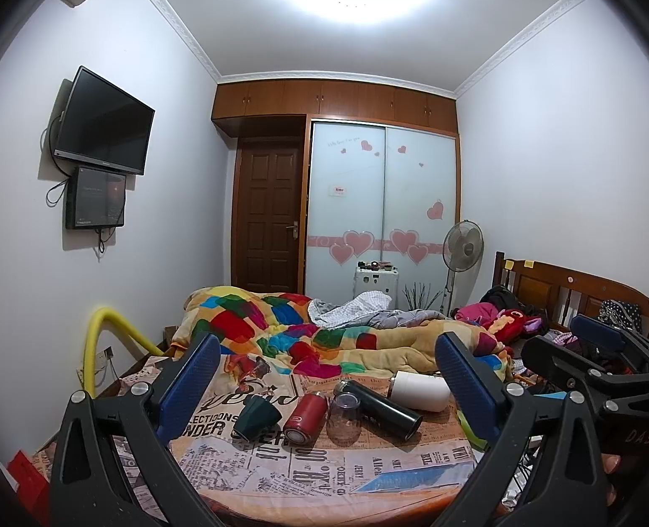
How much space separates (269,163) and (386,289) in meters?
1.977

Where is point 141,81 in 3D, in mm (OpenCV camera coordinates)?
(-1150, -1131, 983)

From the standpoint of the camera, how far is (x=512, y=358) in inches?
36.14

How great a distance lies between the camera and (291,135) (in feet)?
9.055

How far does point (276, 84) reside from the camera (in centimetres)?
211.0

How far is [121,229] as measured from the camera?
1163mm

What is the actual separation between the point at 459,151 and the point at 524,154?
104.8 cm

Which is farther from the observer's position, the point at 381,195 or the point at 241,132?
the point at 241,132

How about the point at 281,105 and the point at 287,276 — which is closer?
the point at 281,105

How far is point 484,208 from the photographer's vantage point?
1849mm

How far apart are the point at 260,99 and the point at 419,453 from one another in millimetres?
2789

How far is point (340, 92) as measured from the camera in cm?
212.8

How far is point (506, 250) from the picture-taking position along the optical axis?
1.556 metres

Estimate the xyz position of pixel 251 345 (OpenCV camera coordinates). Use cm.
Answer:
(-26.4, 29.8, 87.9)

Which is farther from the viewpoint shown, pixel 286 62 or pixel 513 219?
pixel 286 62

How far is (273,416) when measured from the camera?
0.430 metres

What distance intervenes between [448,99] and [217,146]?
8.431ft

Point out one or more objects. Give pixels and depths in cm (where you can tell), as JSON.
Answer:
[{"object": "white cup", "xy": [420, 391], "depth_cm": 47.9}, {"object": "dark green cup", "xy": [257, 419], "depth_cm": 41.2}, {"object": "black flask", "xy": [380, 408], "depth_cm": 44.9}, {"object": "red flask", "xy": [305, 417], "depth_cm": 42.1}, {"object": "colourful quilt", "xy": [327, 335], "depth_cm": 104.9}, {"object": "yellow rail", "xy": [103, 313]}]
